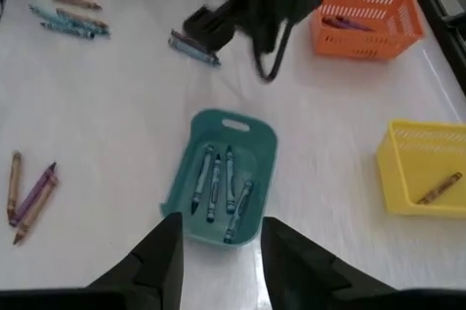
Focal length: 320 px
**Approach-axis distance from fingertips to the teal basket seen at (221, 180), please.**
~28.0 centimeters

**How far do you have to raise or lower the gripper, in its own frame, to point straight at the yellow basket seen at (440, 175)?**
8.9 centimeters down

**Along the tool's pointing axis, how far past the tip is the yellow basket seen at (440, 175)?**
~29.8 centimeters

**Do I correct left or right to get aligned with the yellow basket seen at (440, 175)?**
right

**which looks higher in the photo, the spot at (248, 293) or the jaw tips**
the jaw tips

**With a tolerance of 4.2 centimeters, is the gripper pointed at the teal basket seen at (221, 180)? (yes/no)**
no

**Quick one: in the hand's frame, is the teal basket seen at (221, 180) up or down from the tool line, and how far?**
8.9 centimeters down

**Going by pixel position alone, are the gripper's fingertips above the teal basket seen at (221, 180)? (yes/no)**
no

